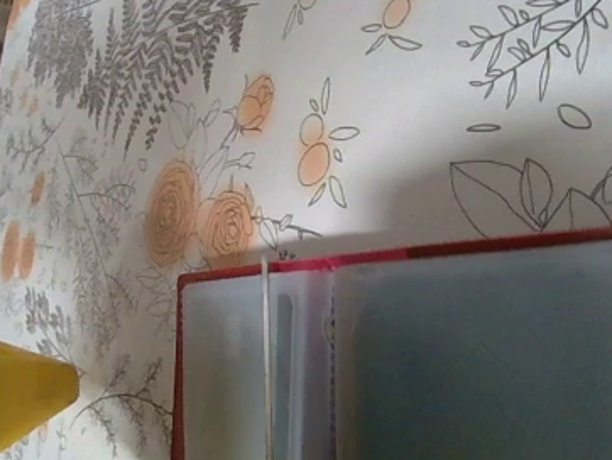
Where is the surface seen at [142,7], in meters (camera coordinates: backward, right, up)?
(-0.288, -0.072, 0.098)

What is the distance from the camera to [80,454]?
0.265 meters

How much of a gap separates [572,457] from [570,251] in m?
0.028

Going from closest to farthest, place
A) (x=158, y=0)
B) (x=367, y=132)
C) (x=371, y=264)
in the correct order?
(x=371, y=264) < (x=367, y=132) < (x=158, y=0)

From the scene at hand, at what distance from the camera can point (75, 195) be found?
319 mm

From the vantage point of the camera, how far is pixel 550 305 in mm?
94

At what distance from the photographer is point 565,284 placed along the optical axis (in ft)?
0.302

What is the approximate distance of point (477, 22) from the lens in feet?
0.457

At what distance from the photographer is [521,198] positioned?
4.89 inches

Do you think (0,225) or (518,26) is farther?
(0,225)

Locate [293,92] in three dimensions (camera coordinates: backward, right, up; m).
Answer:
(-0.187, -0.004, 0.039)

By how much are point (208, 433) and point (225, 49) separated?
0.413 ft

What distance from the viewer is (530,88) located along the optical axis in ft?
0.416

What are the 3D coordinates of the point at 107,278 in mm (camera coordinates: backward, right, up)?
(-271, -83, -20)

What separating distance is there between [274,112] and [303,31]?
2.4 centimetres

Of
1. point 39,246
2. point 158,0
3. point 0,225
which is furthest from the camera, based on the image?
point 0,225

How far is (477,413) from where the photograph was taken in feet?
0.334

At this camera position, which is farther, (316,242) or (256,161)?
(256,161)

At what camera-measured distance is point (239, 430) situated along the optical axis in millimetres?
151

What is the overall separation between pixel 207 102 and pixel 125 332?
0.304 ft

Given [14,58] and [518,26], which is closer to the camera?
[518,26]

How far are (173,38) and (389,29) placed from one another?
0.409ft
